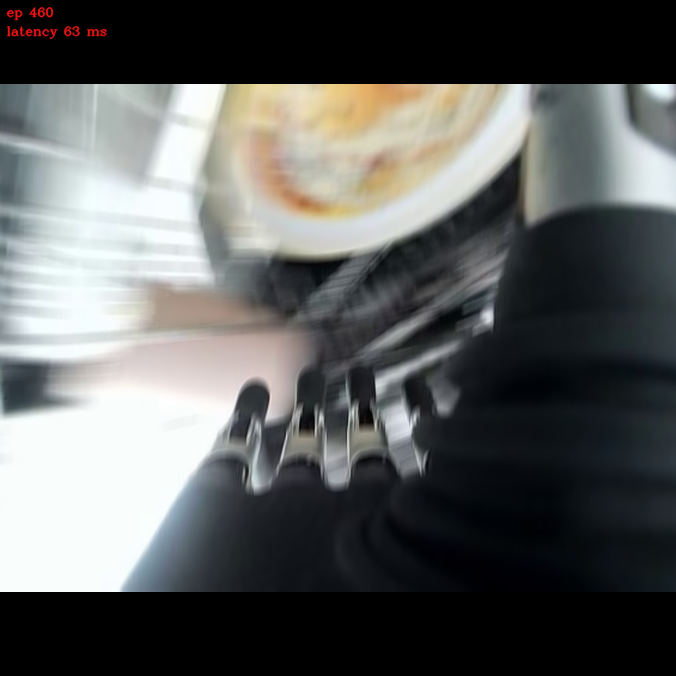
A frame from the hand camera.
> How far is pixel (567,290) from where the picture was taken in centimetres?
Along the camera's viewing axis, pixel (567,290) is 6.5 centimeters out.
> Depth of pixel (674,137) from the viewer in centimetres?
The range from the camera to pixel (674,137) is 7.1 centimeters.
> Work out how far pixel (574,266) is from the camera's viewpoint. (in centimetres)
The photo places pixel (574,266) at a depth of 6.6 centimeters.
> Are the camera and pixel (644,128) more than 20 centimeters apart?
No.
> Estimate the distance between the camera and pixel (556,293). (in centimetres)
From the lens, pixel (556,293) is about 6.6 centimeters away.
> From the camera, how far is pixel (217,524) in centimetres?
The camera is separated from pixel (217,524) by 7.3 centimeters.
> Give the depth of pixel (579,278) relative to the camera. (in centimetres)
From the viewpoint of this photo, pixel (579,278) is 6.4 centimeters away.
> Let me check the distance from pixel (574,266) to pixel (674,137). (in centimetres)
Taking depth into account, pixel (574,266) and pixel (674,137) are 3.7 centimeters apart.
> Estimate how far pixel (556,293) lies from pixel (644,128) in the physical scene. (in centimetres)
Straight-line distance, pixel (644,128) to pixel (556,293): 4.0 centimeters.
